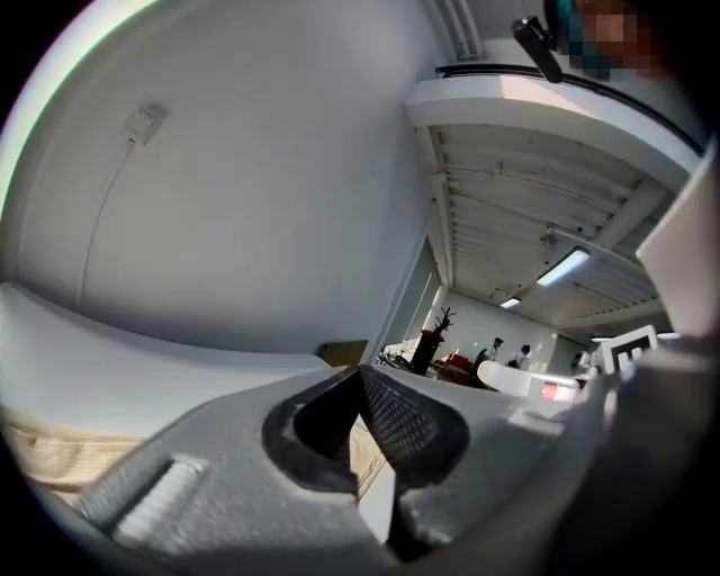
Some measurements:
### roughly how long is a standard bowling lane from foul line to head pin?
it's about 18 metres, or 60 feet.

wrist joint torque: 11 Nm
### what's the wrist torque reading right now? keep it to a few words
11 Nm

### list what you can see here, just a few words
gripper, walls, wall outlet, cable, ceiling lights, people

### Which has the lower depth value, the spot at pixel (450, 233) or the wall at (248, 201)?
wall at (248, 201)

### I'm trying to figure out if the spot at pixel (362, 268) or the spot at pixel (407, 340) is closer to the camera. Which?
spot at pixel (362, 268)

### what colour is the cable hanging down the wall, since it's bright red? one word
white

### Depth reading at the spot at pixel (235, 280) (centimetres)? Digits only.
50.0

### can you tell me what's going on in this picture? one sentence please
it's a fisheye view from a gripper with dark textured fingertips, looking out at a bright indoor room with a few people in the background.

